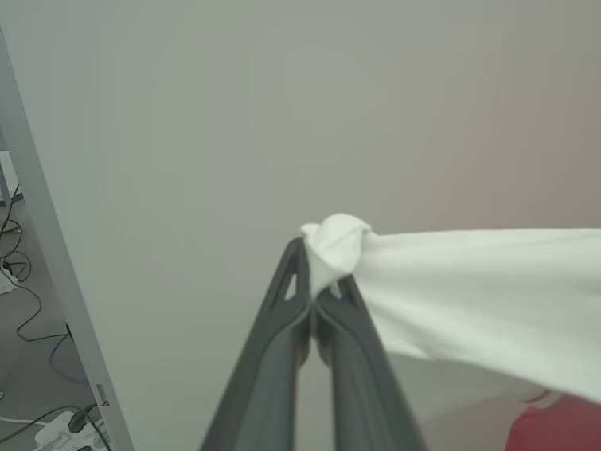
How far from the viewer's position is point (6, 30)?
25.2cm

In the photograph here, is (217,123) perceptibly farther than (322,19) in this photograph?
Yes

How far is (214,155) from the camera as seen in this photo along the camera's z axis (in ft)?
0.928

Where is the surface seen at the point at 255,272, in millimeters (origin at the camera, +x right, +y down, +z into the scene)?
(-37, 39, 324)

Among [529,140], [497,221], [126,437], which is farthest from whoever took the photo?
[126,437]

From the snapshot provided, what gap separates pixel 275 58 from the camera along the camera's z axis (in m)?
0.252

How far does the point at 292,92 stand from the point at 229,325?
21.0cm

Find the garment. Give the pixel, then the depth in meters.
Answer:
(545, 323), 0.138 meters

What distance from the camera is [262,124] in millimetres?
271

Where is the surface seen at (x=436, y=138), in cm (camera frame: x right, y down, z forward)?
(9.4, -6.0, 26.7)

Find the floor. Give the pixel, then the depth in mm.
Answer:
(25, 379), 946 mm

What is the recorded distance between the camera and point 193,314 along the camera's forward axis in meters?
0.348

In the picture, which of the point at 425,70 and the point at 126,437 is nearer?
the point at 425,70

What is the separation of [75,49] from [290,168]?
0.167 metres

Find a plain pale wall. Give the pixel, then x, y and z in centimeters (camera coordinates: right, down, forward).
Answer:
[394,92], at (6.2, -8.8, 25.7)

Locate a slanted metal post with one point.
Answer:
[29,189]

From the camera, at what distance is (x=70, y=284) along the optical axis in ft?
1.130

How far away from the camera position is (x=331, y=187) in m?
0.287

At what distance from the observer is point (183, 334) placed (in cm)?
35.8

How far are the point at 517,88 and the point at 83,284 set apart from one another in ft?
1.234

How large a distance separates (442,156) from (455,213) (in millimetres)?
45
